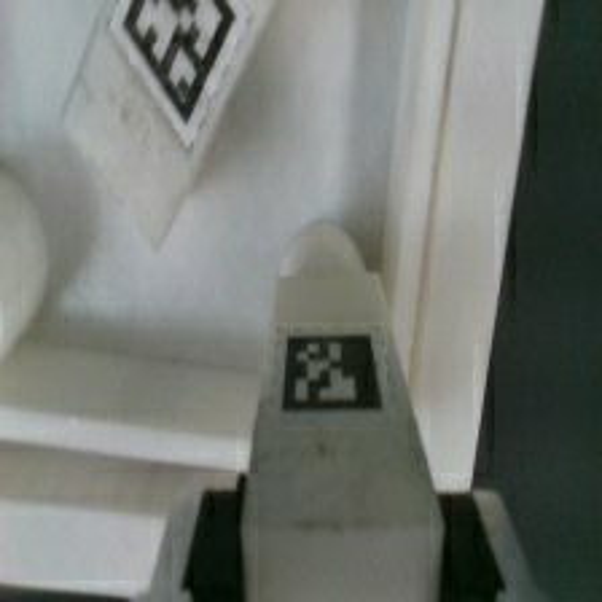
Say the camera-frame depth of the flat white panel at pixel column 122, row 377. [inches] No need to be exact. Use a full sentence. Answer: The range from the camera to the flat white panel at pixel column 122, row 377 is 6 inches.
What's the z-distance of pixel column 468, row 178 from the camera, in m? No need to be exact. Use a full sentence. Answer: Seen from the camera, pixel column 468, row 178 lies at a depth of 0.12 meters.
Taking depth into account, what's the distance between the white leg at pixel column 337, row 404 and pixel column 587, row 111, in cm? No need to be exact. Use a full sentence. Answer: Going straight from the white leg at pixel column 337, row 404 to pixel column 587, row 111 covers 11 centimeters.
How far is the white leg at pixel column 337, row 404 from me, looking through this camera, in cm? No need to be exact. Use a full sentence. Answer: Seen from the camera, the white leg at pixel column 337, row 404 lies at a depth of 8 centimeters.
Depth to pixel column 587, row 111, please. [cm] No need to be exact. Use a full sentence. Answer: Looking through the camera, pixel column 587, row 111 is about 14 centimeters away.
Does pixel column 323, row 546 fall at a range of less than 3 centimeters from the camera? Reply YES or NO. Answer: NO
